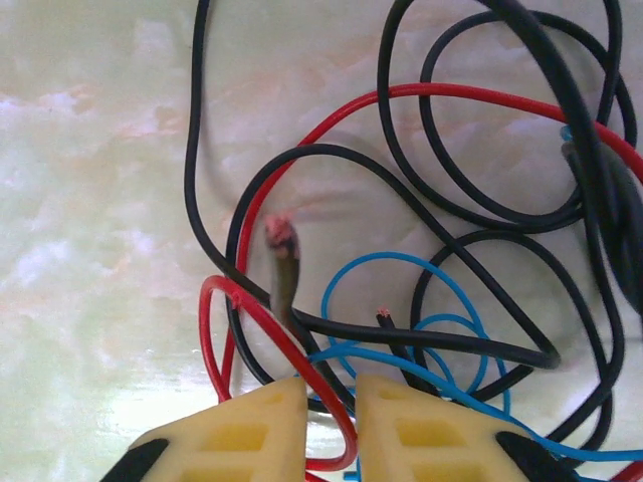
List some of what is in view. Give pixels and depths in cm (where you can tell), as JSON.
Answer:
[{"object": "red cable", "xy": [319, 130]}, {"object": "blue cable", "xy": [404, 258]}, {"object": "black cable", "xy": [190, 181]}, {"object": "desk", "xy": [91, 201], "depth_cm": 13.1}]

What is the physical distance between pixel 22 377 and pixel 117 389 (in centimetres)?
3.4

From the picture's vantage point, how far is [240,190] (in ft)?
0.421

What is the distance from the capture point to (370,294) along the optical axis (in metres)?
0.128

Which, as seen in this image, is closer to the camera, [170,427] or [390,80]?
[170,427]

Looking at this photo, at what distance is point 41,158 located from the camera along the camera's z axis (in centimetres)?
13.1

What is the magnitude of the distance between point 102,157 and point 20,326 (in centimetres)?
6.5

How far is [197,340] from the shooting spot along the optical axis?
0.131 metres

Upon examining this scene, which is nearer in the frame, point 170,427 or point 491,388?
point 170,427

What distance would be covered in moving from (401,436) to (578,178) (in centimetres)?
10.1

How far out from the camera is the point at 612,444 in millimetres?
127

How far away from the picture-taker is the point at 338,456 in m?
0.130

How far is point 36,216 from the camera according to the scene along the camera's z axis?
13.1 cm

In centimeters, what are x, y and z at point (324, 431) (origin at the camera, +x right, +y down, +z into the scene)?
(0.0, 6.4, 13.0)

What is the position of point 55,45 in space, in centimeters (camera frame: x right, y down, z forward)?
(-8.9, -6.5, 12.9)

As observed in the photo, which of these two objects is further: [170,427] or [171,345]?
[171,345]

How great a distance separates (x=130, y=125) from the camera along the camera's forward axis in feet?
0.423
